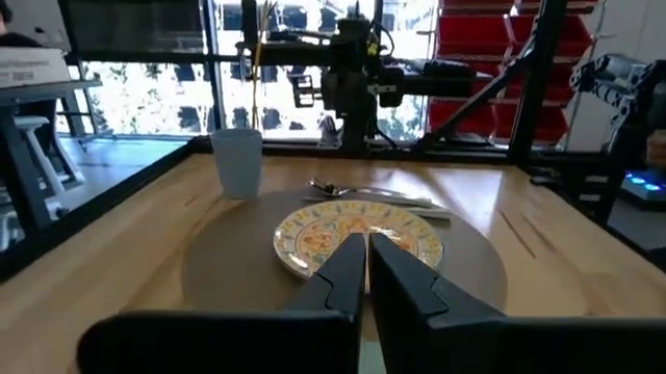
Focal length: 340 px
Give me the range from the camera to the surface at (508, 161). roughly 78.8 centimetres
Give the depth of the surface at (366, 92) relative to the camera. roughly 55.2 centimetres
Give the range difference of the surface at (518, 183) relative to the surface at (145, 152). roughly -264.7 centimetres
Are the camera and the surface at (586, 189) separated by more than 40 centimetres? yes
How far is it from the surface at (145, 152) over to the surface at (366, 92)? roughly 338.3 centimetres
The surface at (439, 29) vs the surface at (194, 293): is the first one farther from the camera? yes
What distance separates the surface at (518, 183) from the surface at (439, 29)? roughly 328.1 centimetres
